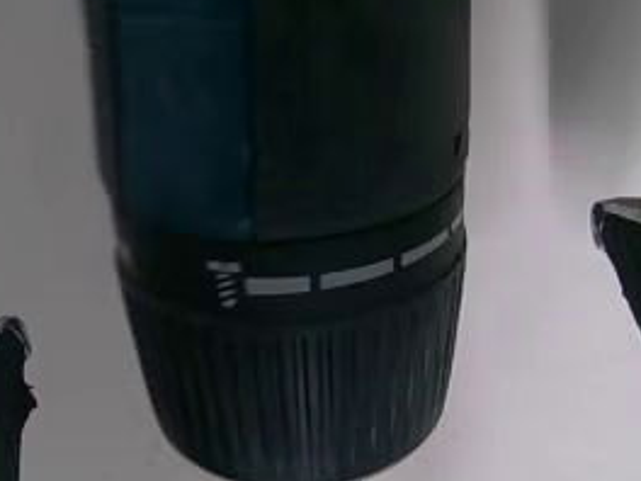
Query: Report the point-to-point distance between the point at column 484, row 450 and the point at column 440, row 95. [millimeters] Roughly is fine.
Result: 71 mm
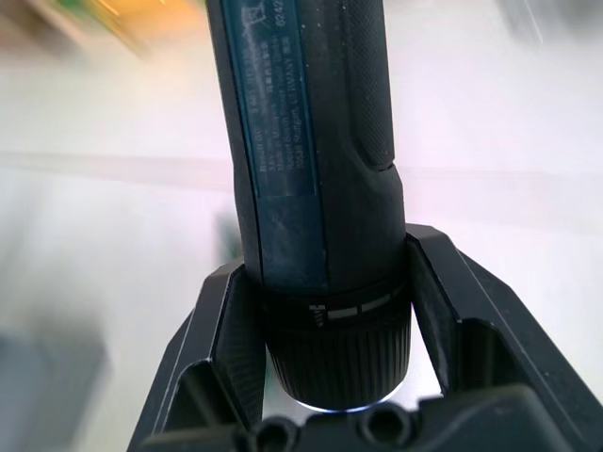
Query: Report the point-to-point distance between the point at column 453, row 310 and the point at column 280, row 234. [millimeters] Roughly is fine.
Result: 33 mm
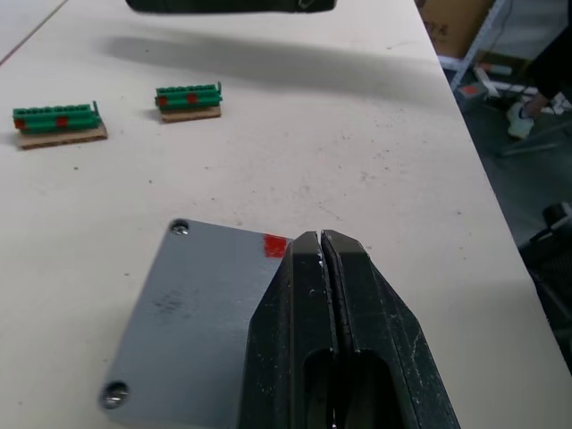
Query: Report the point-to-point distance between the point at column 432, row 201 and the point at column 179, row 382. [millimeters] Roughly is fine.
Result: 211 mm
